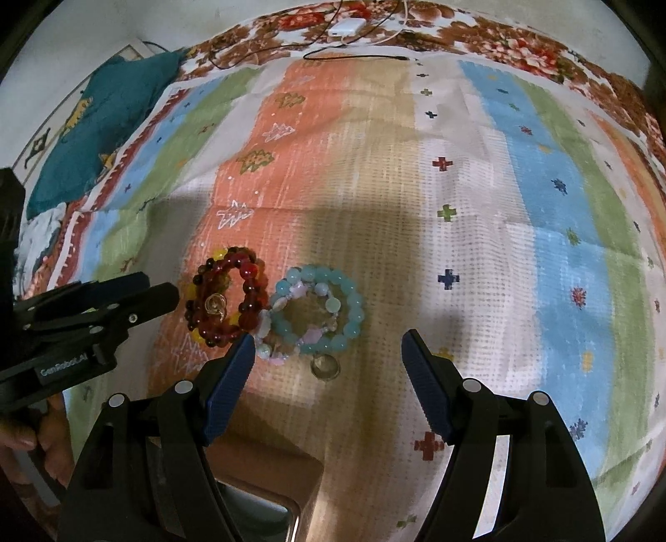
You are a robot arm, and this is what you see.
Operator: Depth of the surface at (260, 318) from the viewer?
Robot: 0.179 m, roughly.
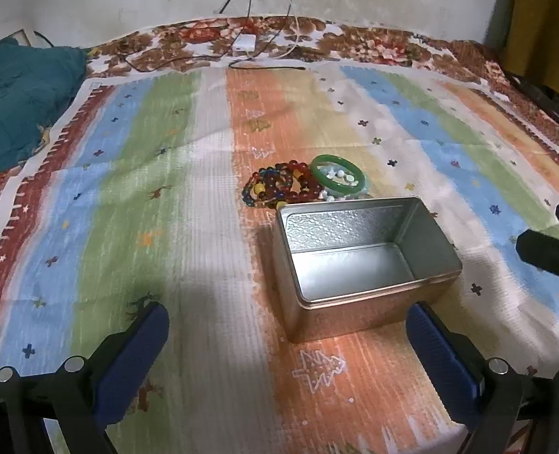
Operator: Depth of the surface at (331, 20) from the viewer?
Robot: 0.901 m, roughly.
